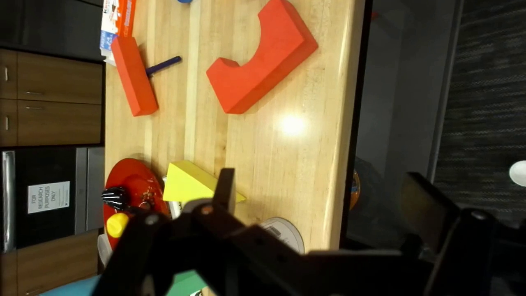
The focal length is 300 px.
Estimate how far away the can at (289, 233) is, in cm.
40.5
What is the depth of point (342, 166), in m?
0.376
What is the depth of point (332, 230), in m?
0.384
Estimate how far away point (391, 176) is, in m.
1.319
